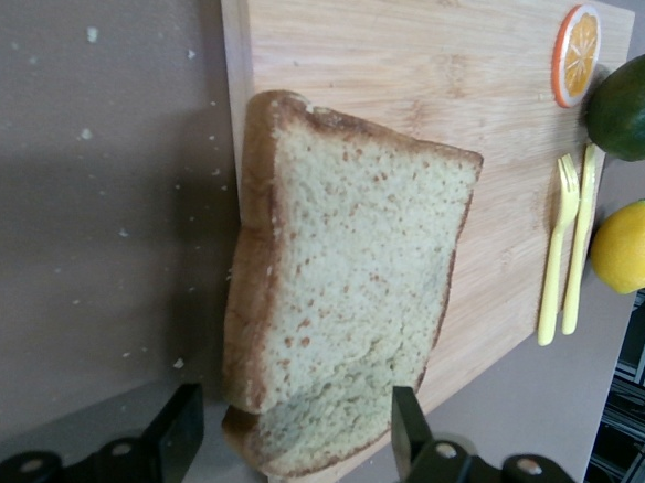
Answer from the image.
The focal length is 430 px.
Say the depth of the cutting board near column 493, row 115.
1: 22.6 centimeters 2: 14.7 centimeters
1
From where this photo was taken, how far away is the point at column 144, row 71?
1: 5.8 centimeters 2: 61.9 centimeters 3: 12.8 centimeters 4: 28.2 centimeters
3
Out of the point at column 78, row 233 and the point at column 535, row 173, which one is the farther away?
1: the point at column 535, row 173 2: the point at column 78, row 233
1
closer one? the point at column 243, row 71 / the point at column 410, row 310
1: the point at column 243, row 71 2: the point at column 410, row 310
1
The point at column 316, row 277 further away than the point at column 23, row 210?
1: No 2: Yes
2
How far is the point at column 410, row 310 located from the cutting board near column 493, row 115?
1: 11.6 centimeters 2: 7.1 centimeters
1
